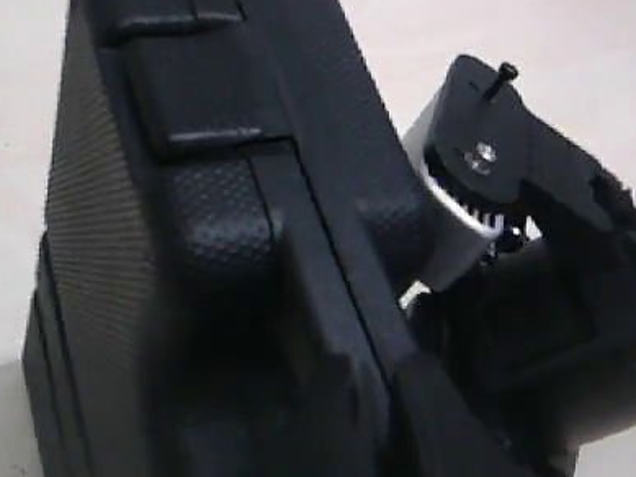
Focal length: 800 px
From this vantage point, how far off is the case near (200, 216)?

130 mm.

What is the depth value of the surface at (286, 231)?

131 mm.

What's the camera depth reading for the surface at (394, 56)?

548 mm.

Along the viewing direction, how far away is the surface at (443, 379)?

110 mm.

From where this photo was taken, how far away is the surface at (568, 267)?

232 mm.

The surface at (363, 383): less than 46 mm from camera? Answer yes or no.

No.

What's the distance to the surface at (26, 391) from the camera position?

323 mm.

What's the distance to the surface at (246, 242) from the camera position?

129 mm.

